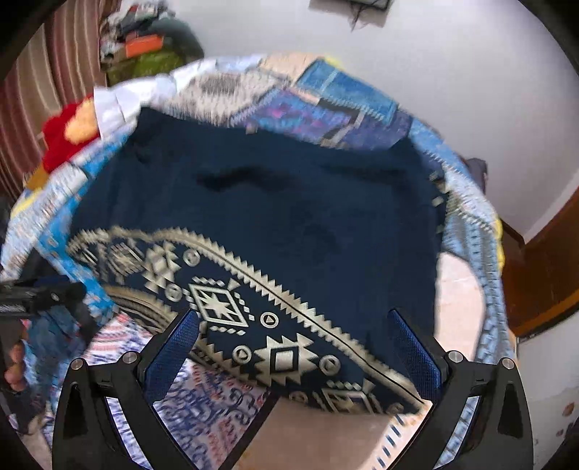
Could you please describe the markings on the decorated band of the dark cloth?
The band has pale geometric shapes, including stars and small circles, on a dark background.
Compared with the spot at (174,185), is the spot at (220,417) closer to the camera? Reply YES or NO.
YES
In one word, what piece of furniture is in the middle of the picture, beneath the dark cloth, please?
Bed
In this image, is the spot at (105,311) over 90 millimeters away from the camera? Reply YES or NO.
YES
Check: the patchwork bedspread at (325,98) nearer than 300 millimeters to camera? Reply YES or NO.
NO
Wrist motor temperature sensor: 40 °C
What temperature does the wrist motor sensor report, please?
40 °C
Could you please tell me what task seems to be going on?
A piece of dark cloth seems to be being folded or spread out.
